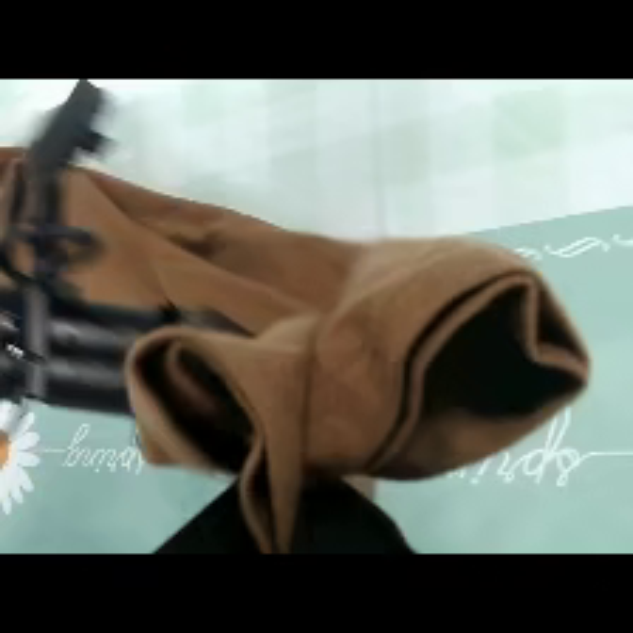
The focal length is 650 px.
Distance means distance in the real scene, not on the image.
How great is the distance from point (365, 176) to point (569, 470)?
217 millimetres

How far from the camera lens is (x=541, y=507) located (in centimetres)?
35.9

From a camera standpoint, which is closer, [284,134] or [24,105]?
[284,134]

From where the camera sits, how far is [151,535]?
49.7 cm

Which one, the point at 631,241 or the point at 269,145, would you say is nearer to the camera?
the point at 631,241

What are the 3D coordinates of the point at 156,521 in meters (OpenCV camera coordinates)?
(-0.090, 0.129, 0.494)

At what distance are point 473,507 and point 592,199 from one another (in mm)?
184

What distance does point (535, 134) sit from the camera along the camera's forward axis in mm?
370

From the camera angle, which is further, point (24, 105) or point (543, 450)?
point (24, 105)

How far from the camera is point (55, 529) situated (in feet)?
1.81

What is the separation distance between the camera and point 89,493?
53.3 cm

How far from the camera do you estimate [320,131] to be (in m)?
0.44

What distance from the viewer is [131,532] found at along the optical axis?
0.51 m

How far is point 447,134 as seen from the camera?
1.298ft

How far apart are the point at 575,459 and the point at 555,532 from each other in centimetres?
4.2

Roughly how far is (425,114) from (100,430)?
34.2 cm

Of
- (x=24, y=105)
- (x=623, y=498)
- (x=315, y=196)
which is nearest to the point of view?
(x=623, y=498)

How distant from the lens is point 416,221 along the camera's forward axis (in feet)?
1.32

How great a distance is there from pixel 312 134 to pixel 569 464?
26.6 cm

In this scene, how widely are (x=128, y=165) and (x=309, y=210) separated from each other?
0.17 metres

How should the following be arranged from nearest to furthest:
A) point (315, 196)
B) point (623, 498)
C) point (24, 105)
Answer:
point (623, 498)
point (315, 196)
point (24, 105)

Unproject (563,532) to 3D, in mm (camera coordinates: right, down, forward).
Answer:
(156, 97, 352)

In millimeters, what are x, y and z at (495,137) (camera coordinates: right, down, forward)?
(130, -127, 381)
